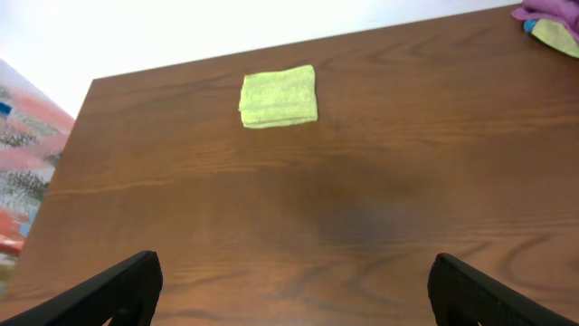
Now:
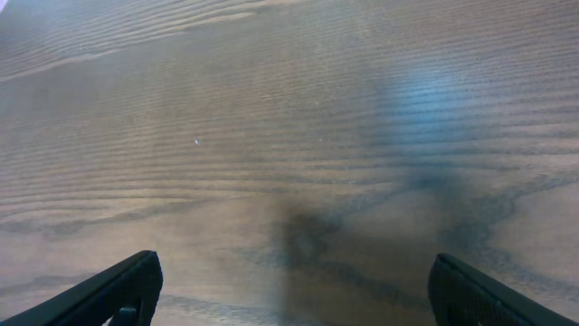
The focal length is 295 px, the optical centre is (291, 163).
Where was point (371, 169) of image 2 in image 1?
[318, 258]
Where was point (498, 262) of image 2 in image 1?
[361, 293]
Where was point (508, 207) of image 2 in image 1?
[366, 273]
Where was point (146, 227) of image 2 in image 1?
[214, 287]
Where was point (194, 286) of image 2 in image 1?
[244, 313]
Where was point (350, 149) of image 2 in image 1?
[309, 249]
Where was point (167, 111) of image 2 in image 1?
[217, 224]
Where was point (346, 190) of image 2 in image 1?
[308, 267]
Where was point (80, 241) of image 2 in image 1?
[176, 295]
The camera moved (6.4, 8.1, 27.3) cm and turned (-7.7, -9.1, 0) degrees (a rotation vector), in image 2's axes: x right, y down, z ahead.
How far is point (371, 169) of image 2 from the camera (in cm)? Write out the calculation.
Match in image 1: (318, 258)
Lens distortion: small
With the camera's turn undone = (318, 258) rotated by (7.7, 9.1, 0) degrees = (365, 218)
Shift in y = 218 - 169 = 49 px
Pixels from centre = 218 - 163 = 55 px
Depth = (focal length * move down - pixels from centre * move ahead) / shift = (295 * 8.1 - 55 * 27.3) / 49 = (2389.5 - 1501.5) / 49 = 888 / 49 = 18.1 cm
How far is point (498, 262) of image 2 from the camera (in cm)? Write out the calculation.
Match in image 1: (361, 293)
Lens distortion: small
With the camera's turn undone = (361, 293) rotated by (7.7, 9.1, 0) degrees = (408, 253)
Shift in x = 408 - 498 = -90 px
Pixels from centre = 408 - 291 = 117 px
Depth = (focal length * move right - pixels from centre * move ahead) / shift = (295 * 6.4 - 117 * 27.3) / (-90) = (1888 - 3194.1) / (-90) = -1306.1 / (-90) = 14.5 cm
